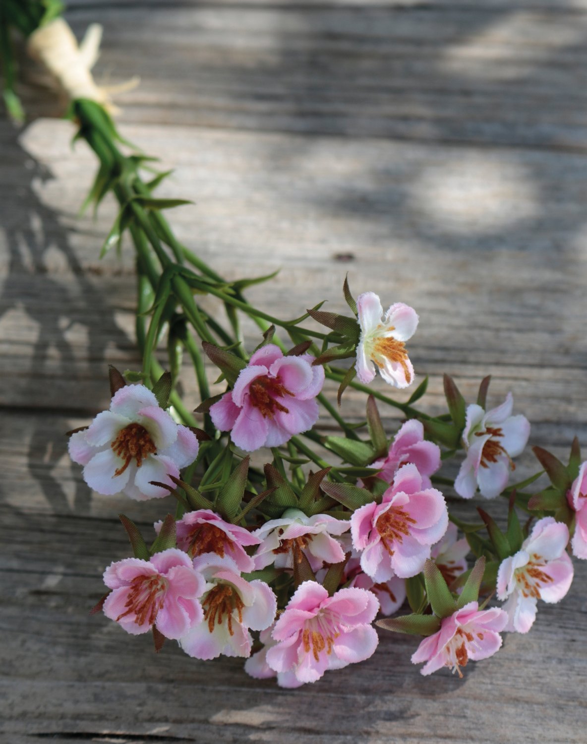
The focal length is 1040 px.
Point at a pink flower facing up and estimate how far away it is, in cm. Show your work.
Position in the image: (133, 446)
Edges: (72, 459), (193, 434)
Apparent span = √((193 - 72)² + (459 - 434)²) = 124 px
Actual span ≈ 3.2 cm
Depth = focal length × actual span / apparent span = 1040 × 3.2 / 124 = 26.8 cm
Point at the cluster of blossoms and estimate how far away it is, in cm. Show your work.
Position in the image: (329, 514)
Edges: (84, 477), (586, 536)
Apparent span = √((586 - 84)² + (536 - 477)²) = 505 px
Actual span ≈ 13.1 cm
Depth = focal length × actual span / apparent span = 1040 × 13.1 / 505 = 27.0 cm
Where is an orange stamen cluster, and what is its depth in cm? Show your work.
Position in the image: (221, 606)
Edges: (212, 632), (228, 586)
Apparent span = √((228 - 212)² + (632 - 586)²) = 49 px
Actual span ≈ 1.2 cm
Depth = focal length × actual span / apparent span = 1040 × 1.2 / 49 = 25.5 cm
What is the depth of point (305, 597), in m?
0.259
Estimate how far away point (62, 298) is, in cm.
39.7
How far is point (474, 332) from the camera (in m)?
0.381
